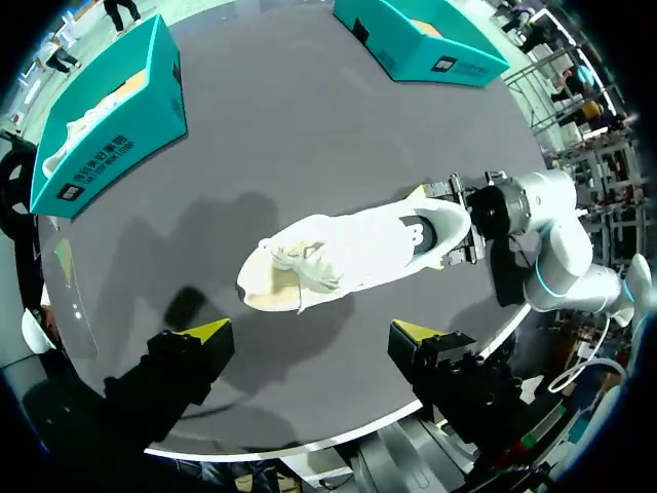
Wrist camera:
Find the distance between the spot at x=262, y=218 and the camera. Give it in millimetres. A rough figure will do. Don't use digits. Two hundred ninety-four millimetres
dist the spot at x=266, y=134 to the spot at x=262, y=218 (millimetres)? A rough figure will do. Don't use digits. One hundred thirty-three millimetres
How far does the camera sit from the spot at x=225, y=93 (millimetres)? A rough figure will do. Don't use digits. Two hundred eighty-five millimetres
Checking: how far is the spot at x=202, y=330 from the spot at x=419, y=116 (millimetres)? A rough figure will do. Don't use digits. Four hundred forty-nine millimetres
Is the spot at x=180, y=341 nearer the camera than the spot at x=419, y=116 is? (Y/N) Y
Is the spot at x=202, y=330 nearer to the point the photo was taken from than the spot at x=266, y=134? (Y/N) Y
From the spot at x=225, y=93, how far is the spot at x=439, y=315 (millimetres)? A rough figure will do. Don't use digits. Five hundred forty-five millimetres
